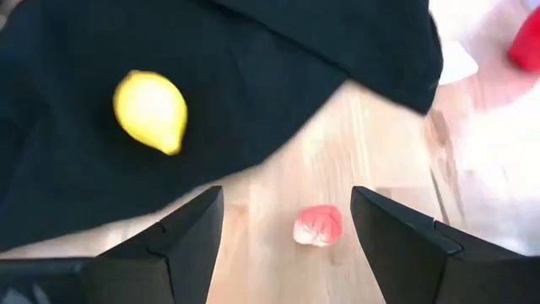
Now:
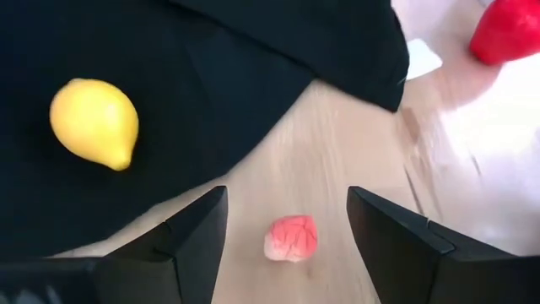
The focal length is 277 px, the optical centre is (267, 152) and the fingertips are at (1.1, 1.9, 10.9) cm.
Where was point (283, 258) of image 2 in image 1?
[310, 243]
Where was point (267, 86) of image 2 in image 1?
[302, 84]
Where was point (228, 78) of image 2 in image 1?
[267, 75]
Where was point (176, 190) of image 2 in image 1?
[217, 174]
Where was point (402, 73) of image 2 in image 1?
[434, 77]
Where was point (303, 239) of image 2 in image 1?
[328, 227]
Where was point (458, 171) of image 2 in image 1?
[484, 175]
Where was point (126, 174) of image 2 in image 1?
[176, 157]
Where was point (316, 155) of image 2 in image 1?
[345, 151]
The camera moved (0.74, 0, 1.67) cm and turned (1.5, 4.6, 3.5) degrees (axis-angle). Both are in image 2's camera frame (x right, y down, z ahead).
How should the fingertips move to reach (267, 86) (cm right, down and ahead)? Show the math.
Same point in image 1: (302, 84)
Lens distortion: small
Corrected for the turn = (302, 84) rotated by (-1.5, -4.6, -3.5) degrees = (276, 91)
Parallax in x = 276 - 267 = 9 px, too small to triangulate
Estimated depth ≈ 19.9 cm
Right of the camera = (x - centre x) * depth / focal length = (267 - 267) * 19.9 / 277 = 0.0 cm
Down from the camera = (y - centre y) * depth / focal length = (86 - 152) * 19.9 / 277 = -4.7 cm
Offset = (right, down, depth) - fingertips = (0.0, -4.7, 19.9) - (1.1, 1.9, 10.9) = (-1.1, -6.6, 9.0) cm
Is that point where the fingertips would close? no
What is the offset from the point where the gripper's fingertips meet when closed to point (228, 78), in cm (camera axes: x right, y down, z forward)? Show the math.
Same point in image 1: (267, 75)
Lens distortion: small, but the shift is too small to rely on once the turn is undone
Estimated depth ≈ 19.2 cm
Right of the camera = (x - centre x) * depth / focal length = (228 - 267) * 19.2 / 277 = -2.7 cm
Down from the camera = (y - centre y) * depth / focal length = (78 - 152) * 19.2 / 277 = -5.1 cm
Offset = (right, down, depth) - fingertips = (-2.7, -5.1, 19.2) - (1.1, 1.9, 10.9) = (-3.8, -7.0, 8.3) cm
Is that point where the fingertips would close? no
